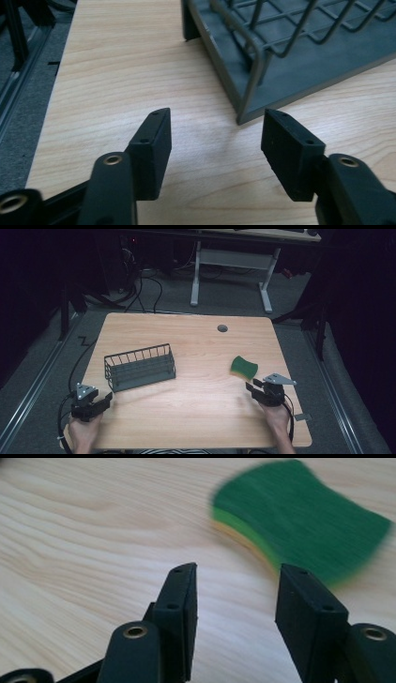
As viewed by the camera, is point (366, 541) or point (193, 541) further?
point (193, 541)

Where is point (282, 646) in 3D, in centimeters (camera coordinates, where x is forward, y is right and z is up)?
(14.7, 4.5, -4.0)

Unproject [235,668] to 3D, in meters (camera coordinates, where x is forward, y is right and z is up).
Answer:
(0.143, 0.019, -0.050)

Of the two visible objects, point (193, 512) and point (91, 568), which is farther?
point (193, 512)

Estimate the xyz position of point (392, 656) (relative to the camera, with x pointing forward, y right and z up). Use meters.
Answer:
(0.059, 0.043, -0.019)

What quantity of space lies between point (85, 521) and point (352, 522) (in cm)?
18.7

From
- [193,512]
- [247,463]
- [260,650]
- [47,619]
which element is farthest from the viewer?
[247,463]

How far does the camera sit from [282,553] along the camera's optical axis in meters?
0.153

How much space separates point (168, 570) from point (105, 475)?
12.6cm

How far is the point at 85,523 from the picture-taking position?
0.219m

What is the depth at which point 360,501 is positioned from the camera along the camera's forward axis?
20.9 centimetres

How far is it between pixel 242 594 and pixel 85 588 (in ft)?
0.324

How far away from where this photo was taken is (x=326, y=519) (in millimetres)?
164

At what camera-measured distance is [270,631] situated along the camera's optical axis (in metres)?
0.153

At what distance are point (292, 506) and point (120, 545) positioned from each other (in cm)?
11.8

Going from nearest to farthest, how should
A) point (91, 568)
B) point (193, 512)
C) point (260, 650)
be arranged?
point (260, 650), point (91, 568), point (193, 512)

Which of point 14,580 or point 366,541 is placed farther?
point 14,580

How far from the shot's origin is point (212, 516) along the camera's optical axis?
0.187 metres

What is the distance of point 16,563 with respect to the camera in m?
0.200

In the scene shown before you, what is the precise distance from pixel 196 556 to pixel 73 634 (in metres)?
0.088

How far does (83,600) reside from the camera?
0.580 feet

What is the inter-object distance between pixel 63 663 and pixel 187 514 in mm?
128

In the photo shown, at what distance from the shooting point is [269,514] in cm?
16.7
